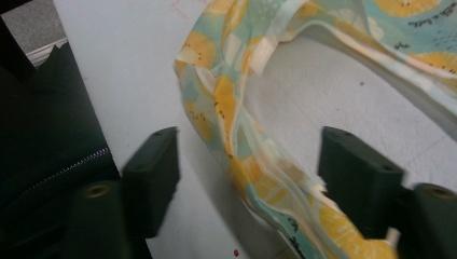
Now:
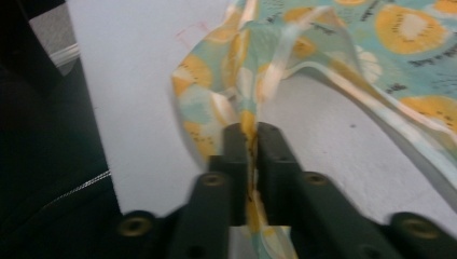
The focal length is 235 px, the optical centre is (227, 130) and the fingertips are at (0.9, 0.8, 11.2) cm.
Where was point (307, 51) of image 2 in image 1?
[311, 12]
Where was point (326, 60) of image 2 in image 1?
[331, 19]
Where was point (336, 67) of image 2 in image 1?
[341, 26]
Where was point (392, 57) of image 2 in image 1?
[392, 20]
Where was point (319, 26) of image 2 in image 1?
out of view
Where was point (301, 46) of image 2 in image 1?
[303, 10]
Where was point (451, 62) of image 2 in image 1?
[449, 20]
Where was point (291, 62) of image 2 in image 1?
[295, 24]
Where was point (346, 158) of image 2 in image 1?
[359, 113]
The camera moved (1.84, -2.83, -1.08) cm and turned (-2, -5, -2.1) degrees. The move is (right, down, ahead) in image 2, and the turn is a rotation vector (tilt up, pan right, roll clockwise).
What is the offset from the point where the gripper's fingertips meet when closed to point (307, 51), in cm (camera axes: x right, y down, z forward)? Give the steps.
Match in image 1: (311, 12)
Lens distortion: small
Corrected for the turn = (311, 12) rotated by (2, 5, 2.1) degrees = (342, 1)
Disparity in y = 1 - 51 = -50 px
Pixels from centre = 1 - 130 = -129 px
Depth = (focal length * move down - pixels from centre * move ahead) / disparity = (235 * (-2.83) - (-129) * (-1.08)) / (-50) = (-665.05 - 139.32) / (-50) = -804.37 / (-50) = 16.1 cm
Right of the camera = (x - centre x) * depth / focal length = (307 - 227) * 16.1 / 235 = 5.5 cm
Down from the camera = (y - centre y) * depth / focal length = (51 - 130) * 16.1 / 235 = -5.4 cm
From the fingertips = (right, down, depth) - fingertips = (5.5, -5.4, 16.1) - (0.9, 0.8, 11.2) = (4.6, -6.2, 4.9) cm
Would closing now pinch that exact spot? no
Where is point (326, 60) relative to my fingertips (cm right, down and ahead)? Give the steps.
Match in image 1: (331, 19)
Lens distortion: small
Corrected for the turn = (331, 19) rotated by (2, 5, 2.1) degrees = (363, 8)
Disparity in y = 8 - 60 = -52 px
Pixels from centre = 8 - 130 = -122 px
Depth = (focal length * move down - pixels from centre * move ahead) / disparity = (235 * (-2.83) - (-122) * (-1.08)) / (-52) = (-665.05 - 131.76) / (-52) = -796.81 / (-52) = 15.3 cm
Right of the camera = (x - centre x) * depth / focal length = (326 - 227) * 15.3 / 235 = 6.4 cm
Down from the camera = (y - centre y) * depth / focal length = (60 - 130) * 15.3 / 235 = -4.6 cm
From the fingertips = (right, down, depth) - fingertips = (6.4, -4.6, 15.3) - (0.9, 0.8, 11.2) = (5.5, -5.4, 4.1) cm
Would closing now pinch that exact spot? no
